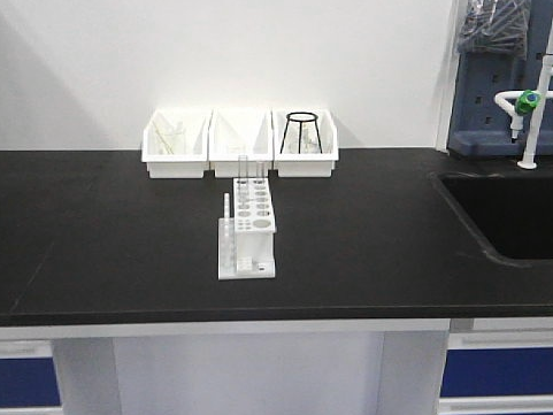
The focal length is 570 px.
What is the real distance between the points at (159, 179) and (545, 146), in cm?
100.0
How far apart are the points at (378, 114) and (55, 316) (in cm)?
100.1
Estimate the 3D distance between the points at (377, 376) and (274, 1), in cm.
98.7
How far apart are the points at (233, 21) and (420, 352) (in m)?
0.912
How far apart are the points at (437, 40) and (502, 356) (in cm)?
85.1
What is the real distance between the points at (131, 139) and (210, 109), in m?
0.235
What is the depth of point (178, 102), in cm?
151.9
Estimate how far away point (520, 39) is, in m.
1.407
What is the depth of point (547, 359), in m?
1.001
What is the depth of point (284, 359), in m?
1.426
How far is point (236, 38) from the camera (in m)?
1.455
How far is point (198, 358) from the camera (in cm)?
141.1
